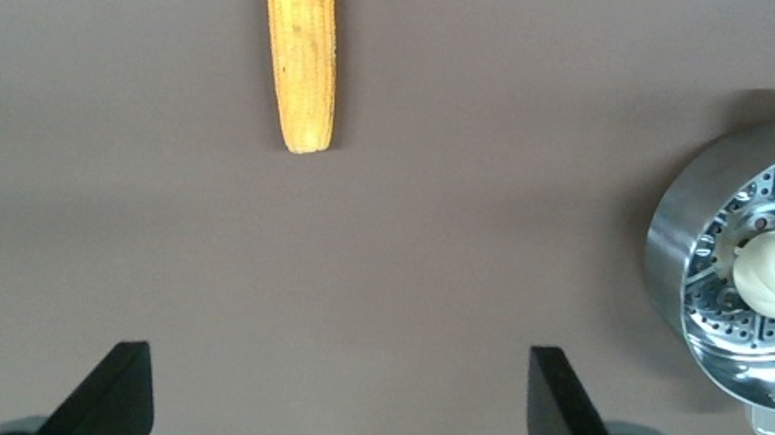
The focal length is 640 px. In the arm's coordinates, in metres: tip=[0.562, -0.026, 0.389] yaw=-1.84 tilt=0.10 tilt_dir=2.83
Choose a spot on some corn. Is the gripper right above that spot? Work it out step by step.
Corn: at (302, 0)
Where the gripper would land: (372, 98)
Error right in the image ≈ -0.051 m
Error up in the image ≈ 0.083 m
Image right, in the arm's axes = (cos(yaw), sin(yaw)) = (cos(-1.84), sin(-1.84)) = (-0.266, -0.964)
Image up, in the arm's axes = (-sin(yaw), cos(yaw)) = (0.964, -0.266)
Move = error right × image right + error up × image up = -0.051 × (-0.266, -0.964) + 0.083 × (0.964, -0.266) = (0.094, 0.027) m
Goal = tip + move = (0.562, -0.026) + (0.094, 0.027) = (0.656, 0.001) m
Distance to move = √(0.094² + 0.027²) = 0.098 m
Lined up (within 0.02 m)? 0.098 ≥ 0.02, so no
